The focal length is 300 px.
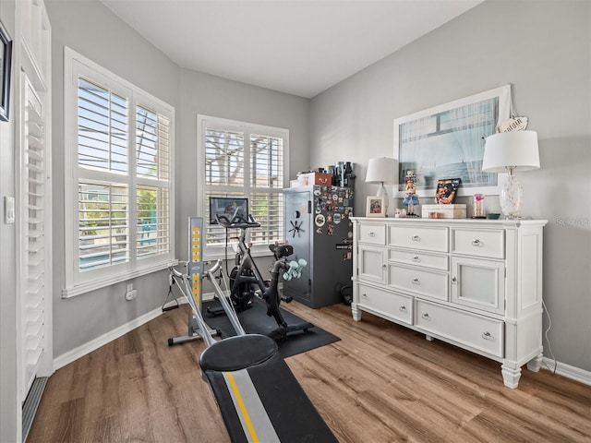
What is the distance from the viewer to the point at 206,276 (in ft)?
9.14

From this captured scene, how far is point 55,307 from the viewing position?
2.32 metres

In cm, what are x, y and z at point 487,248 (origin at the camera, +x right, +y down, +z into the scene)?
(140, 20, 223)

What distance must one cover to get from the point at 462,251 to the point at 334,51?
261cm

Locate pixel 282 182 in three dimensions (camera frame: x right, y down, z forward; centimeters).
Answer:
(-21, -61, 471)

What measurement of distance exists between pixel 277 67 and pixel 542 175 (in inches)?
122

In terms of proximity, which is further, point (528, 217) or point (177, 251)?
point (177, 251)

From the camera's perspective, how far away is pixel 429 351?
8.47 feet

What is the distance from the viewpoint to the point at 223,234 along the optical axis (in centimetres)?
419

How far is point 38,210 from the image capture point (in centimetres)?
215

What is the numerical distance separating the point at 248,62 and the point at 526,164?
124 inches

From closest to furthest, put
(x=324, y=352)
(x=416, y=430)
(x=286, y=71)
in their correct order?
1. (x=416, y=430)
2. (x=324, y=352)
3. (x=286, y=71)

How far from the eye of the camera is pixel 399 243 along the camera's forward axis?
2.86m

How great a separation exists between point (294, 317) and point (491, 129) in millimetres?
2642

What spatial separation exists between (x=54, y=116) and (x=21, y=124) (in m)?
0.98

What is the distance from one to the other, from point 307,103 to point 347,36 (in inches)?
69.7

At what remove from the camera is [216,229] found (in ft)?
13.6

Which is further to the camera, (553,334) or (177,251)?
(177,251)

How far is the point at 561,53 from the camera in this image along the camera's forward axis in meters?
2.22

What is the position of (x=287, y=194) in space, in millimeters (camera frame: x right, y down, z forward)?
(-110, -383, 4289)

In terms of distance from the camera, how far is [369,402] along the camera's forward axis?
191cm

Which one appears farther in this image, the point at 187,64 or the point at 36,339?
the point at 187,64

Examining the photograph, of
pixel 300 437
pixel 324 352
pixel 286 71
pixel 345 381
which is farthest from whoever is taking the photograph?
pixel 286 71
